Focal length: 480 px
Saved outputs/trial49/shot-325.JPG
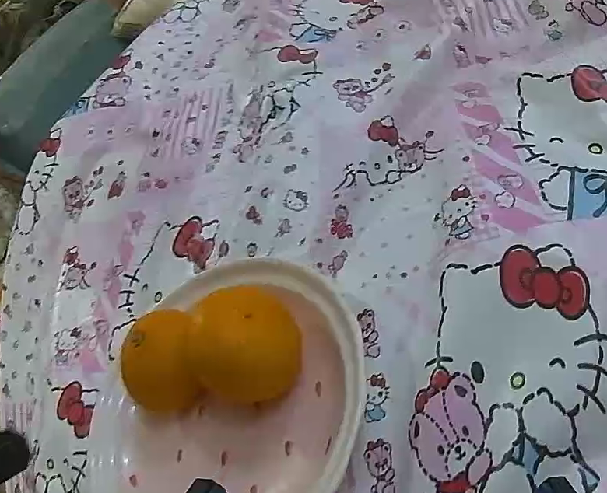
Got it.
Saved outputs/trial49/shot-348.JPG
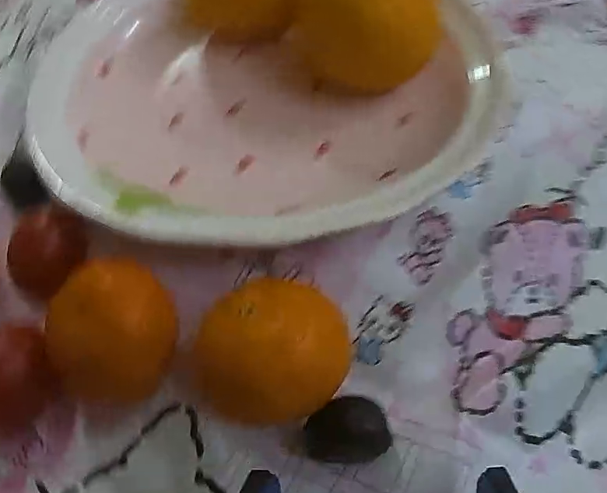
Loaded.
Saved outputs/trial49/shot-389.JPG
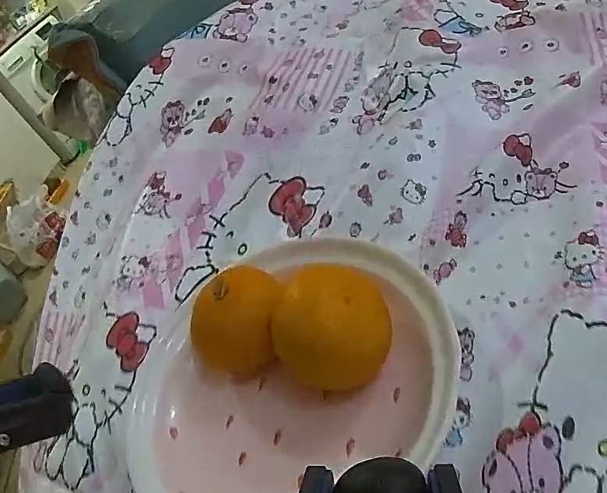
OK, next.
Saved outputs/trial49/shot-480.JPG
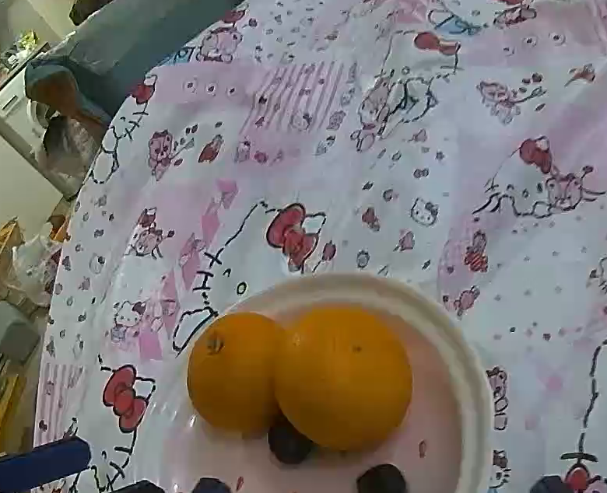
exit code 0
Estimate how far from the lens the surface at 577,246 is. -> I'd say 21.2 cm.
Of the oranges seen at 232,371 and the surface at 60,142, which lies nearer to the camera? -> Should be the oranges seen at 232,371.
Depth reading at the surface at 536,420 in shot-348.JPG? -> That's 12.5 cm.
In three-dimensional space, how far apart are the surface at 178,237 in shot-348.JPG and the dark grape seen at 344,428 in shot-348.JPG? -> About 7.3 cm.
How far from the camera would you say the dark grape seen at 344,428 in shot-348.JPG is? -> I'd say 12.2 cm.
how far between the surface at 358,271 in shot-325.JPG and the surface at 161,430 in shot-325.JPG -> I get 16.2 cm.
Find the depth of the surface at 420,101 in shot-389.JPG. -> About 35.4 cm from the camera.
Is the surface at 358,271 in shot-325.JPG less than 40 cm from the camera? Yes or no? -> Yes
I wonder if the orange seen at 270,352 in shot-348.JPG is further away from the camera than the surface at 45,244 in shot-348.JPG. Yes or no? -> No
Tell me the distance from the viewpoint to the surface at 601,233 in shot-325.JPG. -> Roughly 20.0 cm.
